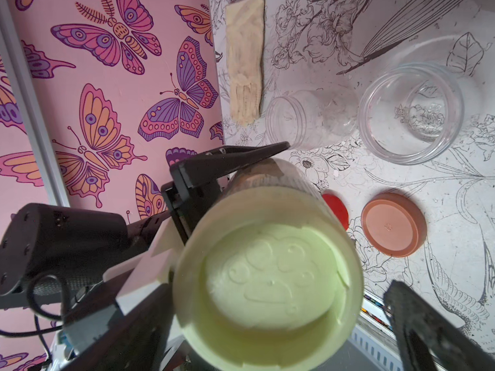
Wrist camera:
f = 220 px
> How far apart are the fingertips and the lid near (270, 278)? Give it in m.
0.012
